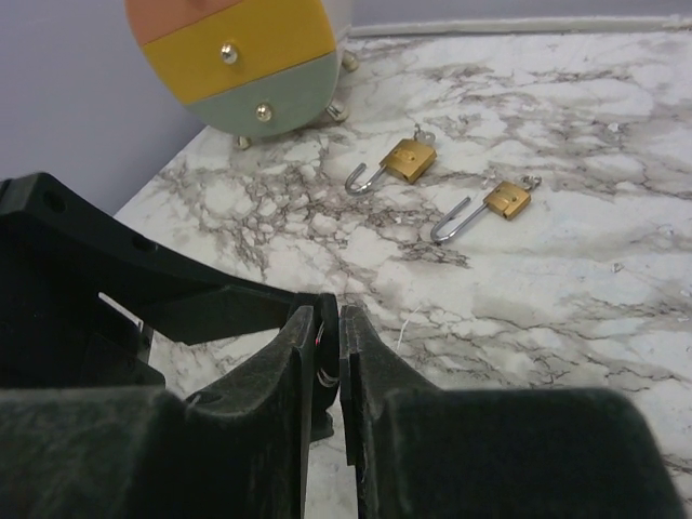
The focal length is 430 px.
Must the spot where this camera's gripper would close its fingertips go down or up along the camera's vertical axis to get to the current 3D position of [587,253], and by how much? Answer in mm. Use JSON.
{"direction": "up", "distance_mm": 24}

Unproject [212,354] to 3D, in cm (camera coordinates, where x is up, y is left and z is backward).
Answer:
(-8.7, 12.8, -40.1)

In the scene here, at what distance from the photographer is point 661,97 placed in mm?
371

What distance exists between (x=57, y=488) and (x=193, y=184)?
0.63 metres

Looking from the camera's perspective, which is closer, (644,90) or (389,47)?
(644,90)

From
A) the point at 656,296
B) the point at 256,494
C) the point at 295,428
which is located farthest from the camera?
the point at 656,296

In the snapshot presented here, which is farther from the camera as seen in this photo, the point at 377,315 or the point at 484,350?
the point at 377,315

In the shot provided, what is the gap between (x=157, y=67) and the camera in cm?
50.7

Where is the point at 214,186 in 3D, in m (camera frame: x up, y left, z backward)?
(0.103, 0.184, -0.585)

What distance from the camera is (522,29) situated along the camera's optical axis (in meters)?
0.52

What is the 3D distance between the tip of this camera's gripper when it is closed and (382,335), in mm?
197

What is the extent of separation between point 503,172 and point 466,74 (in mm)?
187

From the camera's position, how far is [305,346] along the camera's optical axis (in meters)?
0.12

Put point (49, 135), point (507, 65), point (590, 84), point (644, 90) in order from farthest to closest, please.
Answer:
1. point (49, 135)
2. point (507, 65)
3. point (590, 84)
4. point (644, 90)

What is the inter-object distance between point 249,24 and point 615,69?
377 mm

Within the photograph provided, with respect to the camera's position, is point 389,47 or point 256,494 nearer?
point 256,494

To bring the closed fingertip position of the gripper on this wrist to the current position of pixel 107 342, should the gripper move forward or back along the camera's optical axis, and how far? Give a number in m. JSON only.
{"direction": "forward", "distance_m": 0.020}

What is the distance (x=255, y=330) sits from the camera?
197mm

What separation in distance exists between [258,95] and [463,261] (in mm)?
330

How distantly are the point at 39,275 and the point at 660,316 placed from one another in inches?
12.93

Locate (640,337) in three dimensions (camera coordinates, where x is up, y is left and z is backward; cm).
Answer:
(-4.8, -18.3, -26.4)

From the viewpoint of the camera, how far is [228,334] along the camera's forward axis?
0.20 meters

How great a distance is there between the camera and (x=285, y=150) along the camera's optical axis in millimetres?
568

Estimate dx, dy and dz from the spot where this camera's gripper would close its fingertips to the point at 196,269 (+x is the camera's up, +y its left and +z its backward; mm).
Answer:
(15, 54, -22)

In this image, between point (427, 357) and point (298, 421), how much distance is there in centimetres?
22.9

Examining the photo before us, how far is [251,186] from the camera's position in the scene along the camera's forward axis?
54.7 cm

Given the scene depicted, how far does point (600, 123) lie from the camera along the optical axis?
1.248ft
